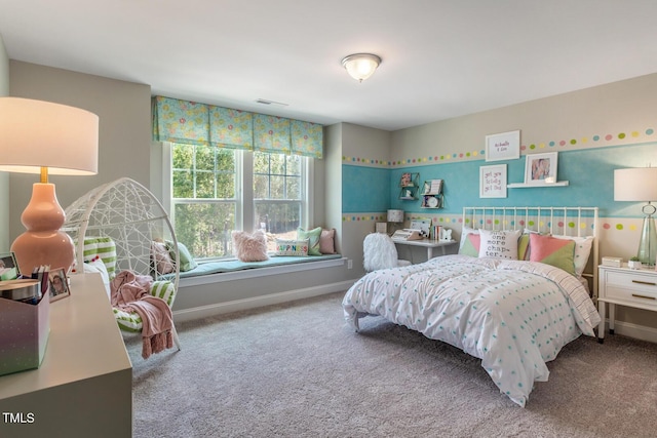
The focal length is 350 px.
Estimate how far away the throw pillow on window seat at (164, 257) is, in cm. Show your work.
Endpoints: (162, 242), (162, 274)
Actual size ~ 31.5 cm
Size in the image = 274 - 242 = 32 px
Distance from the camera = focal length * actual size / size in the image = 350 * 31.5 / 32 = 344.5 cm
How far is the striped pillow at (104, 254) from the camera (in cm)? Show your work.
Endpoints: (110, 237), (110, 278)
Actual size ~ 31.9 cm
Size in the image = 278 - 237 = 41 px
Distance from the camera = focal length * actual size / size in the image = 350 * 31.9 / 41 = 272.3 cm
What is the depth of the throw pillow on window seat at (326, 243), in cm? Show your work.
Endpoints: (327, 229), (327, 254)
Actual size ~ 34.2 cm
Size in the image = 254 - 229 = 25 px
Distance from the camera = focal length * actual size / size in the image = 350 * 34.2 / 25 = 478.8 cm
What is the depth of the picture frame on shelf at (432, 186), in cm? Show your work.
Endpoints: (423, 187), (442, 187)
Actual size ~ 26.4 cm
Size in the image = 442 - 423 = 19 px
Distance from the camera = focal length * actual size / size in the image = 350 * 26.4 / 19 = 486.3 cm
